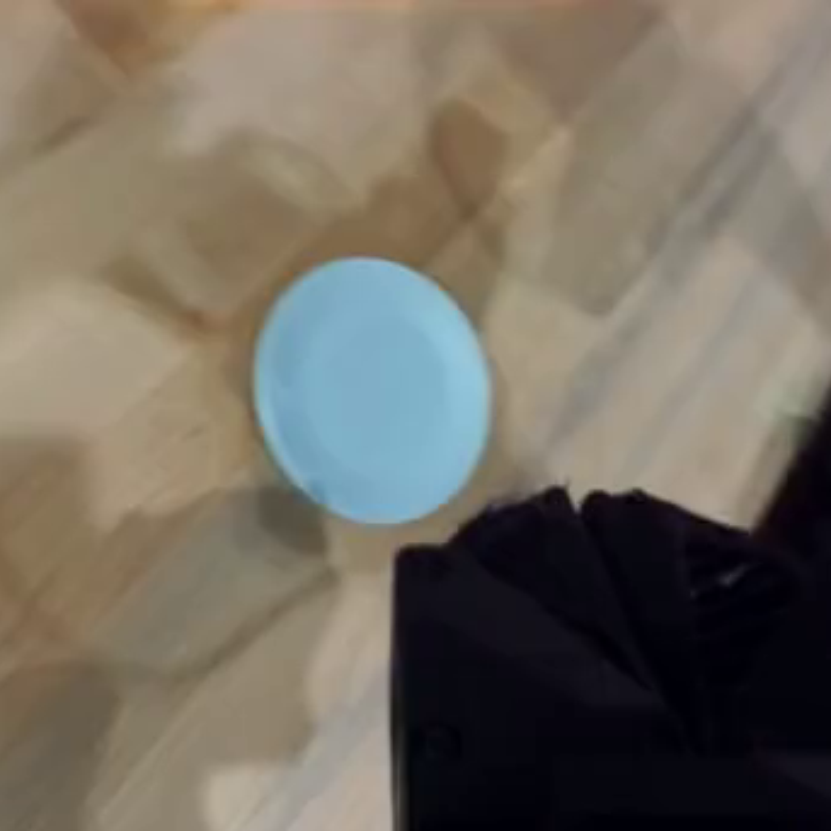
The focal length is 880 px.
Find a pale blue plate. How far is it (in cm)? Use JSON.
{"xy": [371, 388], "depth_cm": 37.9}
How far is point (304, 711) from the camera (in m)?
0.348
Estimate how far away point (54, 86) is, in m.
0.332
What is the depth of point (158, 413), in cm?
33.5
